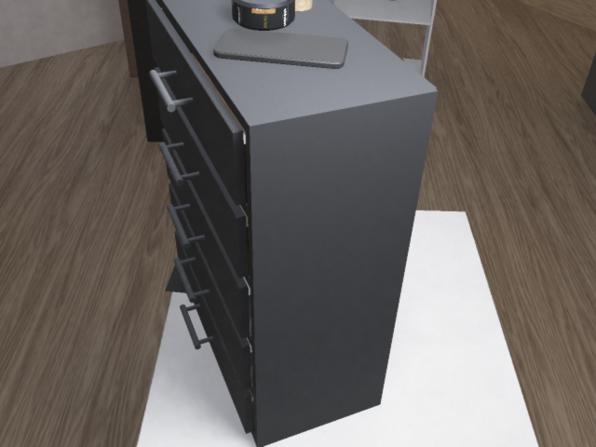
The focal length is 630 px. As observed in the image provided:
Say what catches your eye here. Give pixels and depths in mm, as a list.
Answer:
- phone (282, 48): 772 mm

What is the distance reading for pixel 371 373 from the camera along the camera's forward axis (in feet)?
3.335

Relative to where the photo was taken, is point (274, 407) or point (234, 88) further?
point (274, 407)

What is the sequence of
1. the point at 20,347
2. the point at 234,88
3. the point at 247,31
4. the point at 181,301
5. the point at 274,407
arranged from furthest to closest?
the point at 20,347 > the point at 181,301 > the point at 274,407 > the point at 247,31 > the point at 234,88

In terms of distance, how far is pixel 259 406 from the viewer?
94.8cm

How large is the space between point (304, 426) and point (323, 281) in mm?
322

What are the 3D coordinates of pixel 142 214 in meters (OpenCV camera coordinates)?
(-0.646, -0.037, 2.646)

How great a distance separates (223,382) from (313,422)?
18.0 centimetres

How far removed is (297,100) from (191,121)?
21.8 cm

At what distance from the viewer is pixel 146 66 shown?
2833 mm

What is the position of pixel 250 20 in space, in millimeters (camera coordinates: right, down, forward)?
(-62, -264, 824)

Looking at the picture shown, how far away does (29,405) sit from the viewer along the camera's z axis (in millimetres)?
1918

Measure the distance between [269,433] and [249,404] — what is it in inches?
2.73

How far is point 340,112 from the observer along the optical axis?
677mm

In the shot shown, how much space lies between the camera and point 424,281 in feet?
4.349

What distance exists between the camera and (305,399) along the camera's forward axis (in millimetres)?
987

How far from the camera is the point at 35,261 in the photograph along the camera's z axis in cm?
241.0

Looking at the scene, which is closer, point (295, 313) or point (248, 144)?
point (248, 144)
